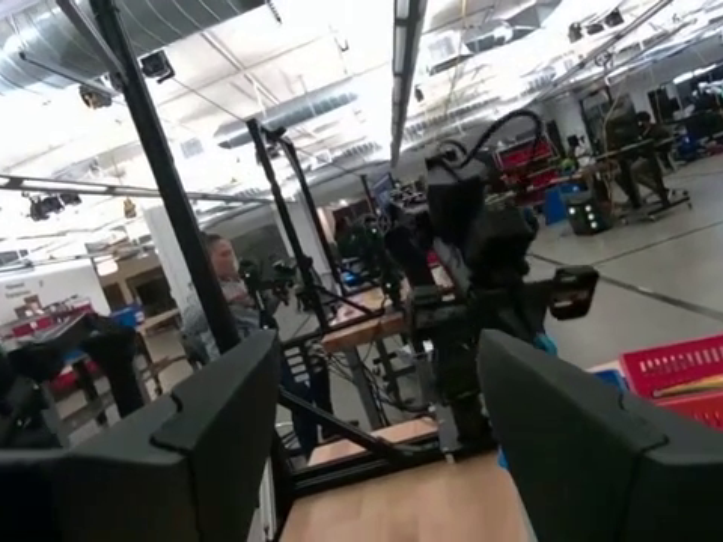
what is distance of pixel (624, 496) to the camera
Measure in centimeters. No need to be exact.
It's about 6 centimeters away.
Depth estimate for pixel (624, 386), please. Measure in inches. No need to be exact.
I'd estimate 19 inches.
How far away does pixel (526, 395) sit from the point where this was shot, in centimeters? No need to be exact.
I'd estimate 9 centimeters.
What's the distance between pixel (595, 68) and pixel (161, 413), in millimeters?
Roughly 6413 millimeters in a straight line.
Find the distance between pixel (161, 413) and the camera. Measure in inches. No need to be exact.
Looks like 3 inches.
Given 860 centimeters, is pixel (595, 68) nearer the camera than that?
Yes
